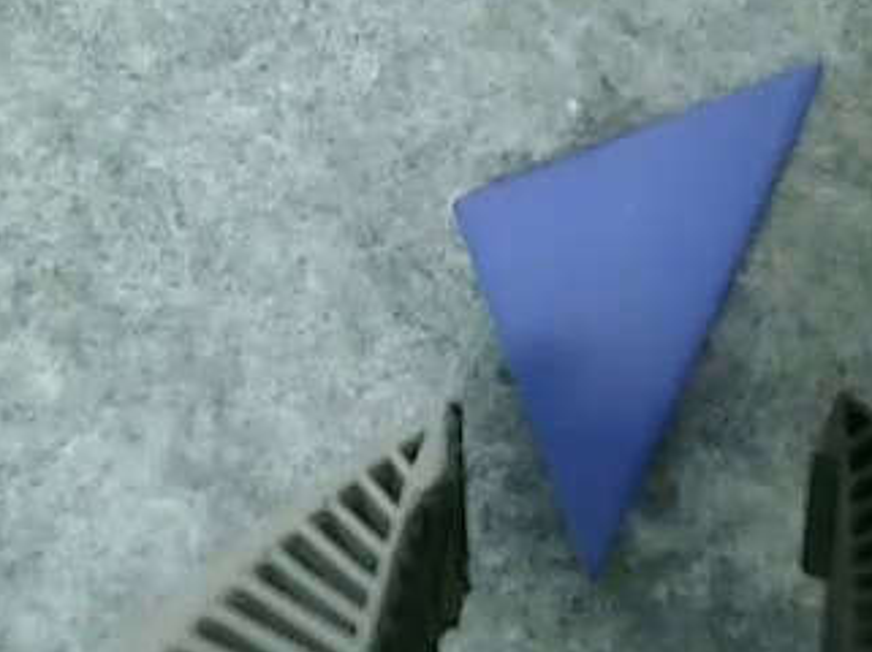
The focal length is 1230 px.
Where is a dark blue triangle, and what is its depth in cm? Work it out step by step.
Location: (623, 275)
Opposite edges: (454, 207), (716, 325)
Size in pixels = √((716 − 454)² + (325 − 207)²) = 287 px
Physical size ≈ 3.0 cm
Distance from the camera = focal length × physical size / size in pixels = 1230 × 3.0 / 287 = 12.9 cm
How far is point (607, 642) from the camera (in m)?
0.130
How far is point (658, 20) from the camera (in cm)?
13.6
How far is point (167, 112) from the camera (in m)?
0.136
